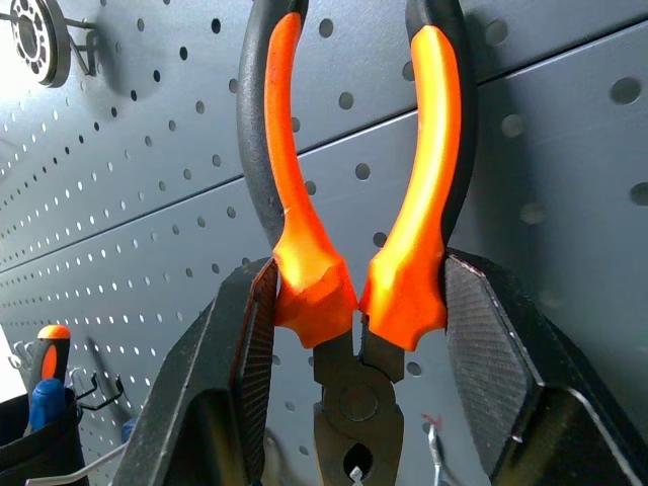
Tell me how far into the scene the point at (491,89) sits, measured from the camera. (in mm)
103 mm

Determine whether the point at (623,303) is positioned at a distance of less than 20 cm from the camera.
yes

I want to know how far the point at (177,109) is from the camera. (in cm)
18.3 cm

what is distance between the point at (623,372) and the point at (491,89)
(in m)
0.085 m

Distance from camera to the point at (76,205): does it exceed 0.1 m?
yes

